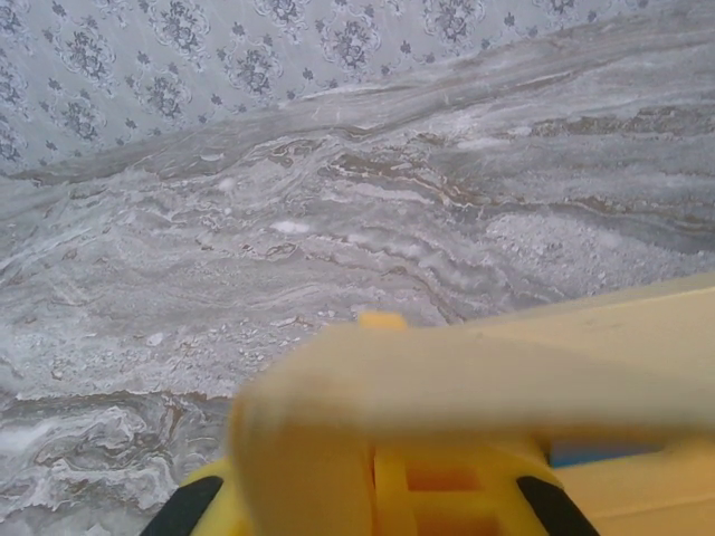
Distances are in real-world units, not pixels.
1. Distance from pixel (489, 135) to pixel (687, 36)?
21.4 centimeters
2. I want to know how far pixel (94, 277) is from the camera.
33.0 centimeters
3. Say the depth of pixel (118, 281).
31.7 centimeters
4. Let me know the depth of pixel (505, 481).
6.1 centimeters
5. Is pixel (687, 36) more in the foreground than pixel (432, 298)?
No
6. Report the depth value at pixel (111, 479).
20.0 centimeters
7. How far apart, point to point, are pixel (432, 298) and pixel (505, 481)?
17.2 centimeters
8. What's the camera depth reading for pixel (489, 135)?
33.7 centimeters
